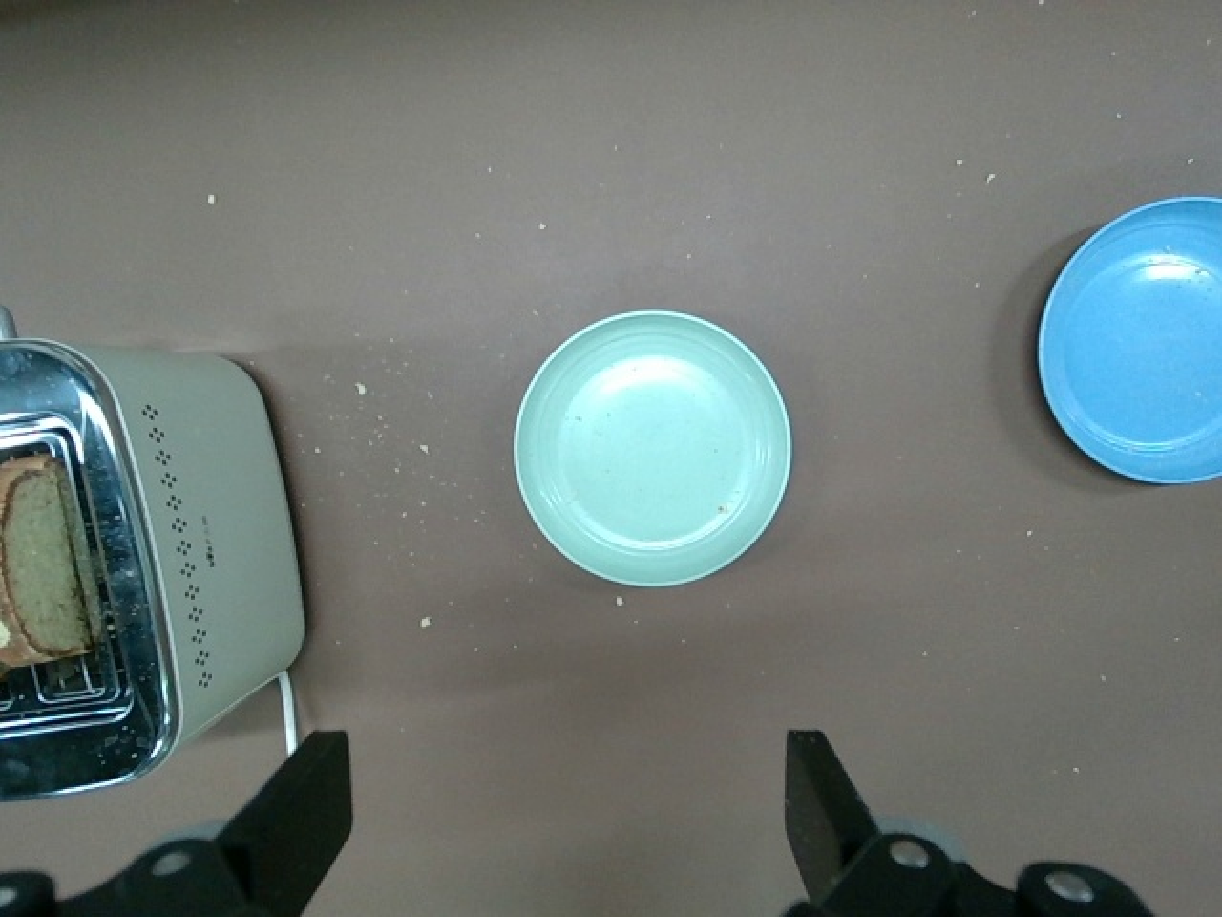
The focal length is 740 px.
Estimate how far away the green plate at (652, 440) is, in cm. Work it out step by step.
True size ≈ 19.8 cm
Opposite edges: (555, 351), (750, 546)
Size in the image = √((750 − 555)² + (546 − 351)²) = 276 px
Depth = focal length × true size ÷ size in the image = 740 × 19.8 ÷ 276 = 53.1 cm
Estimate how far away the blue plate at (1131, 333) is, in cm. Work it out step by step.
True size ≈ 18.4 cm
Opposite edges: (1130, 213), (1130, 476)
Size in the image = 476 − 213 = 263 px
Depth = focal length × true size ÷ size in the image = 740 × 18.4 ÷ 263 = 51.8 cm
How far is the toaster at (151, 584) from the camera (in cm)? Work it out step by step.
True size ≈ 24.3 cm
Opposite edges: (151, 350), (151, 768)
Size in the image = 768 − 350 = 418 px
Depth = focal length × true size ÷ size in the image = 740 × 24.3 ÷ 418 = 43.0 cm
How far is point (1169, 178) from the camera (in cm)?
51.9
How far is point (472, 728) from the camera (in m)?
0.576
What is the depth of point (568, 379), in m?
0.535
